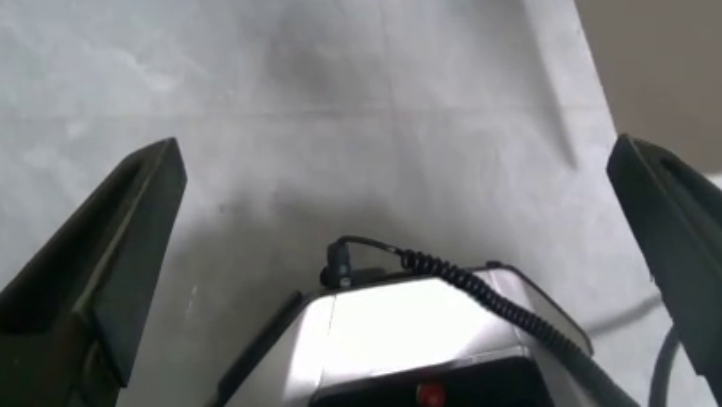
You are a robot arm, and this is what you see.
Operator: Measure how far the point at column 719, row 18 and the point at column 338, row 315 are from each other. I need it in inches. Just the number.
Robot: 22.8
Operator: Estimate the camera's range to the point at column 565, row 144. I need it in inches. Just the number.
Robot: 39.3
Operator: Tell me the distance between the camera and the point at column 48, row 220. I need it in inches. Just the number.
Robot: 29.5
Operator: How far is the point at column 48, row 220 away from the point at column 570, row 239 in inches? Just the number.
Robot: 31.7
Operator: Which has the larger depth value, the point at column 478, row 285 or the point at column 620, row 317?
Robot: point at column 620, row 317
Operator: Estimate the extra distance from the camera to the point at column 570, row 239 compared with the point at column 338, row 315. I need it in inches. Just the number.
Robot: 15.6
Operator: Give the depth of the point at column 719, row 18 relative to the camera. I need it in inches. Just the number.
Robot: 27.0
